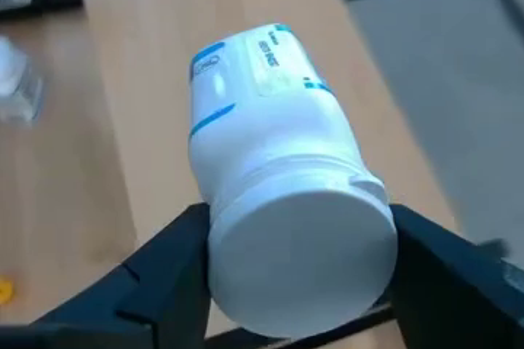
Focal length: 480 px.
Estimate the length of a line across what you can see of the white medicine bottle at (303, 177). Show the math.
Physical size ≈ 3.8 cm
Edges: (201, 194), (366, 168)
Size in the image = √((366 - 201)² + (194 - 168)²) = 167 px
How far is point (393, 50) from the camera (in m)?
1.597
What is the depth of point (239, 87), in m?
0.115
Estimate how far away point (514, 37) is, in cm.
165.6
